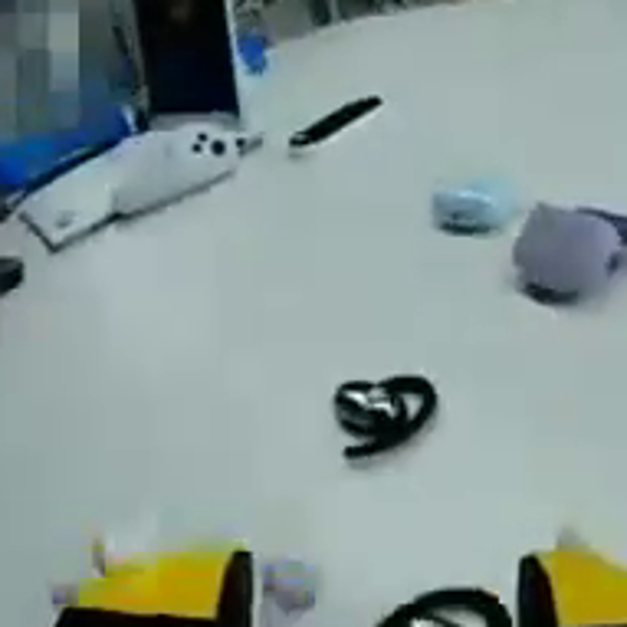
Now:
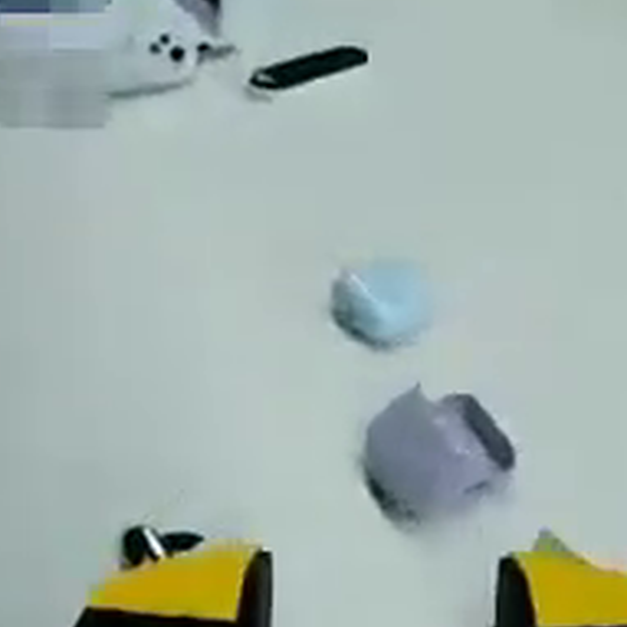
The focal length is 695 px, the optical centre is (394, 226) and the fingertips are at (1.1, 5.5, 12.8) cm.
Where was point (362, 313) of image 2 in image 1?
[471, 212]
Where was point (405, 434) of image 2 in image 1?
[553, 237]
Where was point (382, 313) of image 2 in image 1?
[489, 203]
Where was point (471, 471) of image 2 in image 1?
[604, 248]
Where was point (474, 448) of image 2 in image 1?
[605, 230]
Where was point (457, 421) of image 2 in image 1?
[589, 216]
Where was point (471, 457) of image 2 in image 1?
[603, 238]
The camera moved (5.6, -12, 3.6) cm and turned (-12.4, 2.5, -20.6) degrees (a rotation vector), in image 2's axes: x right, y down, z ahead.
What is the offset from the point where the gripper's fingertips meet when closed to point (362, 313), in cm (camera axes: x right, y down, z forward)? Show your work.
Same point in image 1: (471, 212)
Lens distortion: small
Corrected for the turn = (471, 212) rotated by (12.4, -2.5, 20.6) degrees = (470, 86)
Disparity in y = 86 - 313 = -227 px
Pixels from centre = 86 - 226 = -140 px
Depth = (focal length · move down - pixels from centre · move ahead) / disparity = (695 · (-12) - (-140) · 3.6) / (-227) = (-8340 - (-504)) / (-227) = -7836 / (-227) = 34.5 cm
Right of the camera = (x - centre x) · depth / focal length = (362 - 394) · 34.5 / 695 = -1.6 cm
Down from the camera = (y - centre y) · depth / focal length = (313 - 226) · 34.5 / 695 = 4.3 cm
From the fingertips = (right, down, depth) - fingertips = (-1.6, 4.3, 34.5) - (1.1, 5.5, 12.8) = (-2.7, -1.2, 21.7) cm
Between the fingers? no
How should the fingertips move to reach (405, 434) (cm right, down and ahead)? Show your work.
Same point in image 1: (553, 237)
Lens distortion: small
Corrected for the turn = (553, 237) rotated by (12.4, -2.5, 20.6) degrees = (536, 139)
Disparity in y = 139 - 434 = -295 px
Pixels from centre = 139 - 226 = -87 px
Depth = (focal length · move down - pixels from centre · move ahead) / disparity = (695 · (-12) - (-87) · 3.6) / (-295) = (-8340 - (-313.2)) / (-295) = -8026.8 / (-295) = 27.2 cm
Right of the camera ≈ 0.4 cm
Down from the camera ≈ 8.4 cm
From the fingertips = (right, down, depth) - fingertips = (0.4, 8.4, 27.2) - (1.1, 5.5, 12.8) = (-0.7, 2.9, 14.4) cm
Between the fingers? no
